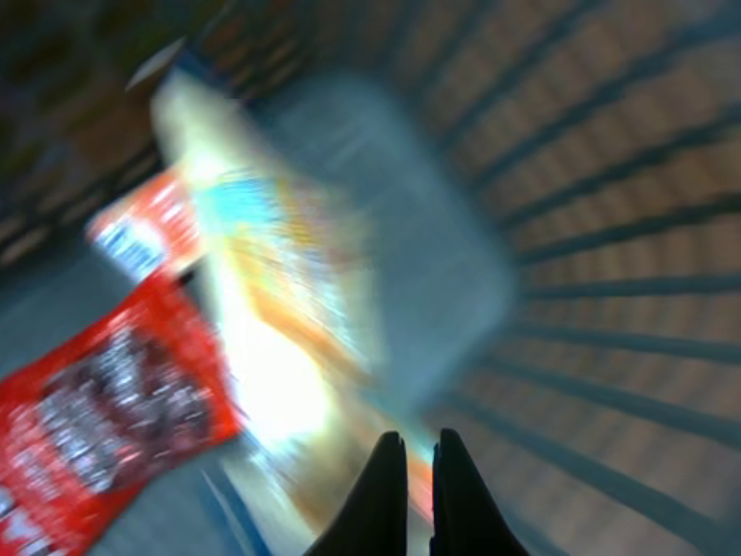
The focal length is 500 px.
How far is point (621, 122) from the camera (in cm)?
22.8
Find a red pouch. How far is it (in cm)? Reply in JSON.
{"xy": [48, 448], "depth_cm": 26.9}
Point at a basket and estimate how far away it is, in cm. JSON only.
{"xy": [649, 147], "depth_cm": 22.6}
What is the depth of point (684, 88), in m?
0.20
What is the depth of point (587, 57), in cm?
21.9
